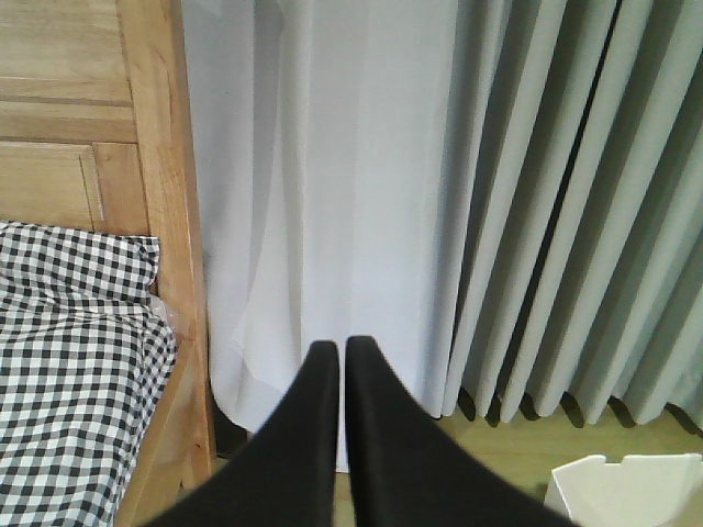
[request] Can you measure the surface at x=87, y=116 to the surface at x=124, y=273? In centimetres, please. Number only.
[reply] 23.1
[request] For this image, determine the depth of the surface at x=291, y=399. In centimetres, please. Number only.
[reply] 9.1
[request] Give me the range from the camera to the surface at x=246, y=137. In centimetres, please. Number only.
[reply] 90.3
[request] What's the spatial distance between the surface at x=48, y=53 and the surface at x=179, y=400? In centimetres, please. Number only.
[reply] 52.4
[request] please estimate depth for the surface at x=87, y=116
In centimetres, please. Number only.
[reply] 75.3
